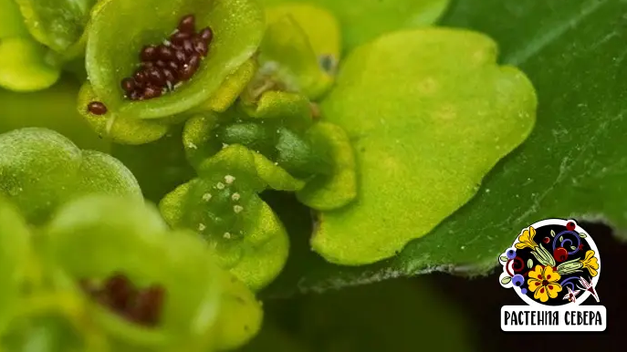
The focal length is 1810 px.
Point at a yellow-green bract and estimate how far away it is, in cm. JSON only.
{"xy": [420, 134], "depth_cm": 6.8}
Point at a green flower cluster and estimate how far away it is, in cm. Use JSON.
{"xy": [261, 35], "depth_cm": 6.4}
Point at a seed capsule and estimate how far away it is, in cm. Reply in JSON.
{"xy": [168, 61], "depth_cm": 6.6}
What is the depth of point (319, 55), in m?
0.071
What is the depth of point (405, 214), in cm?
6.7
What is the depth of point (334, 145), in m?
0.068
